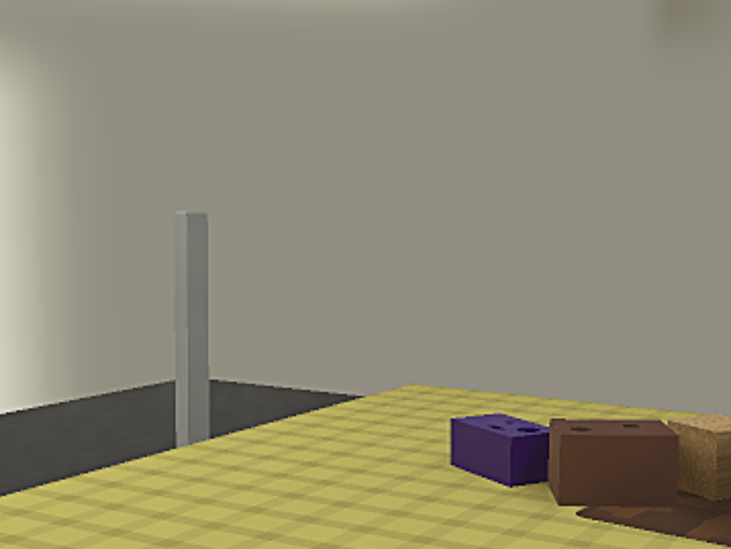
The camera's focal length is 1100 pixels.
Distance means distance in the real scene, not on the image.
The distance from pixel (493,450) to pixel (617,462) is 0.11 metres.
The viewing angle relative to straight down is 86 degrees.
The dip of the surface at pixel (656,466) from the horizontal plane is 90 degrees.
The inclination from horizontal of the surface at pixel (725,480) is 90 degrees.
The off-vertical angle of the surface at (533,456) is 0 degrees.
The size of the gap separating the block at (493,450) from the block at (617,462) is 0.01 metres.
